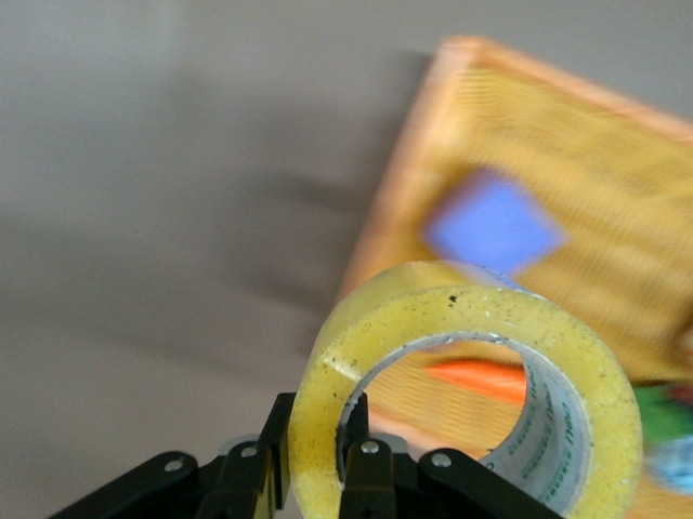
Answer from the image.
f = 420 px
Depth of the spot at pixel (x=505, y=72) from the viewer? No need to be exact. Spell it out.
=> two hundred forty-seven millimetres
Please verify whether the lens is less than 200 millimetres from the spot at pixel (x=672, y=112). Return a boolean.
=> false
The spot at pixel (x=632, y=155) is how far from the camera? No need to be exact. Spell it out.
=> two hundred eighty-three millimetres
Estimate depth: the spot at pixel (x=223, y=465). No need to be exact. Spell it out.
=> one hundred twelve millimetres
What is the distance between the camera and the spot at pixel (x=60, y=157)? No need to be exact. Spell it out.
=> three hundred seventy-eight millimetres
How far away does the spot at pixel (x=197, y=145) sit from the point where this was shot? No need to be exact. Spell it out.
=> three hundred fifty-nine millimetres
